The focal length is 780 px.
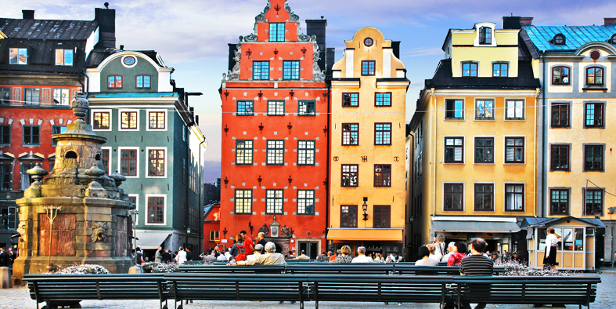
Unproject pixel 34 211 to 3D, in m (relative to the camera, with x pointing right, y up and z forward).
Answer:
(-8.50, -1.76, 24.22)

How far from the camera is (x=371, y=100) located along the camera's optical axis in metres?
47.7

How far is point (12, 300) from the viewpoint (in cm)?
1892

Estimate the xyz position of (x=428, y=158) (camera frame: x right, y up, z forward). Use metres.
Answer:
(7.61, -0.22, 48.87)

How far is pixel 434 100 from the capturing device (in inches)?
1875

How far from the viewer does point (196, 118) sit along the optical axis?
71.8 m

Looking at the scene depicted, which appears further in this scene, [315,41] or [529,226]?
[315,41]

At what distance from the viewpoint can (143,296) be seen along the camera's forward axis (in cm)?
1347

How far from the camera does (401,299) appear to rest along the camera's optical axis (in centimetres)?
1274

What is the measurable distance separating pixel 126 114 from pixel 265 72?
9.16 metres

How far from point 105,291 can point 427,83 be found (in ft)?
121

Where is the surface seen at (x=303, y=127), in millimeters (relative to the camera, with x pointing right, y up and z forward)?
(-291, 1681, 48277)

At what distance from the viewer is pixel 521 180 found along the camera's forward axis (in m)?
47.0

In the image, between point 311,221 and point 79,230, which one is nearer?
point 79,230

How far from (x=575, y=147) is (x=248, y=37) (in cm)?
2109

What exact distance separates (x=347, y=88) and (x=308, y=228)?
354 inches

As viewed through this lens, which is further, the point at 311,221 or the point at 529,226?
the point at 311,221

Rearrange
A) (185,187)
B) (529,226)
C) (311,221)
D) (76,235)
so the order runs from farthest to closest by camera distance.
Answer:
(185,187) → (311,221) → (529,226) → (76,235)

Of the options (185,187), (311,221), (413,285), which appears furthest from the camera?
(185,187)

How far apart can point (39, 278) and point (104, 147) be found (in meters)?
36.1

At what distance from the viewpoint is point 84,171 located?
25.6 metres

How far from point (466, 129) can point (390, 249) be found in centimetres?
874

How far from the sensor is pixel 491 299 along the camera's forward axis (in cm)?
1246
